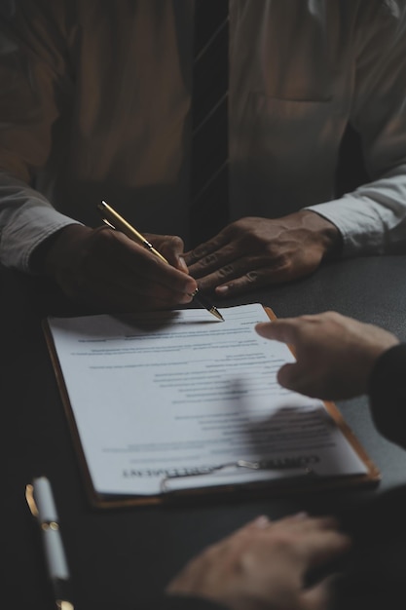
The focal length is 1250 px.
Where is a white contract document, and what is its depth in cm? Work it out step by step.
Pixel: (191, 403)
Opposite edges: (59, 365), (366, 462)
Apparent size = sqrt((366 - 59)^2 + (462 - 365)^2) = 322 px
True size ≈ 27.1 cm
Distance from the camera = focal length * true size / apparent size = 1250 * 27.1 / 322 = 105.2 cm
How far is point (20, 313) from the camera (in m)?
1.247
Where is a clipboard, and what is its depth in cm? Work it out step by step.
Pixel: (214, 490)
Opposite edges: (74, 440), (378, 481)
Apparent size = sqrt((378 - 74)^2 + (481 - 440)^2) = 307 px
True size ≈ 23.5 cm
Distance from the camera = focal length * true size / apparent size = 1250 * 23.5 / 307 = 95.7 cm
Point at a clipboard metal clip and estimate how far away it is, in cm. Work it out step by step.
Pixel: (240, 464)
Opposite edges: (161, 481), (311, 468)
Apparent size = sqrt((311 - 161)^2 + (481 - 468)^2) = 151 px
True size ≈ 11.8 cm
Distance from the camera = focal length * true size / apparent size = 1250 * 11.8 / 151 = 97.7 cm
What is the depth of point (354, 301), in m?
1.279
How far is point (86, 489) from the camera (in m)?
0.954
